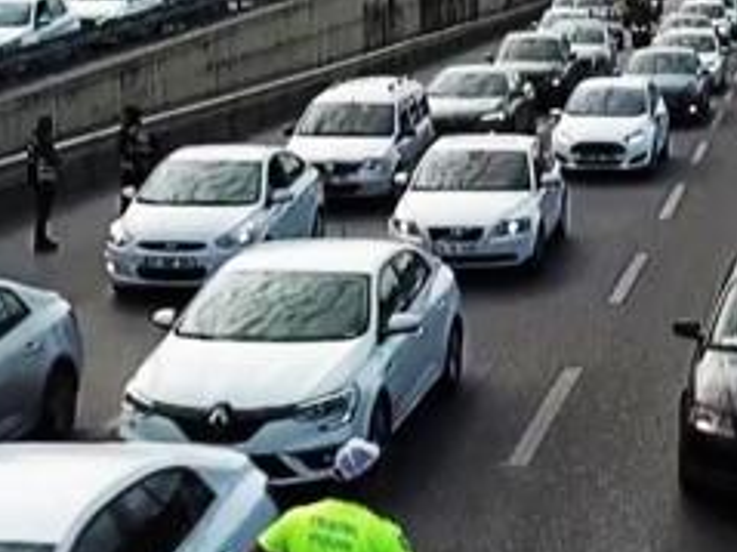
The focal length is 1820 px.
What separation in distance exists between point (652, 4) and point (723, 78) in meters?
25.7

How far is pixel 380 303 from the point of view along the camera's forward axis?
1369 centimetres

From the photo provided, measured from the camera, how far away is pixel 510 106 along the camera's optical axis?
32.0 metres

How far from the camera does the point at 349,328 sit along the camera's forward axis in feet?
43.7

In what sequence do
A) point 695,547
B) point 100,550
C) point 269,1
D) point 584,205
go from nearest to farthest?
1. point 100,550
2. point 695,547
3. point 584,205
4. point 269,1

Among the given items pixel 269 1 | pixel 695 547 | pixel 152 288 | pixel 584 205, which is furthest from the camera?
pixel 269 1

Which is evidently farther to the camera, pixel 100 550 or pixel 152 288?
pixel 152 288

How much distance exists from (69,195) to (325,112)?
13.2ft

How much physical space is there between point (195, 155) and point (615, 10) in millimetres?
39747

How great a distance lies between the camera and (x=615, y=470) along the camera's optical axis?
12895 mm

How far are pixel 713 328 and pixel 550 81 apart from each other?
2607 cm

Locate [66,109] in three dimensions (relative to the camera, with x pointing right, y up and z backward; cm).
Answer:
(-529, 294, -3298)

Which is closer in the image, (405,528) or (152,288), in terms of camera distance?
(405,528)

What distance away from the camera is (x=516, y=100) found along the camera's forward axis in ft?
107

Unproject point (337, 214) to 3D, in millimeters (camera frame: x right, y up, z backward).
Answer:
(-421, 873, -25997)

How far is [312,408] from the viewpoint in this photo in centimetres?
1217

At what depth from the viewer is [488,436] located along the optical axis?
45.9ft

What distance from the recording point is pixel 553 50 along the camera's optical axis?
132ft

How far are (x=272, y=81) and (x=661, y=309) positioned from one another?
2440 cm

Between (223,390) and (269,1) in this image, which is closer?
(223,390)

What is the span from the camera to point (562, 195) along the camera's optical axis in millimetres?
23206

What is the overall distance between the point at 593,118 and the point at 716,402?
717 inches

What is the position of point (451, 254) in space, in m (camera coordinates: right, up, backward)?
(0.93, 0.24, -20.31)
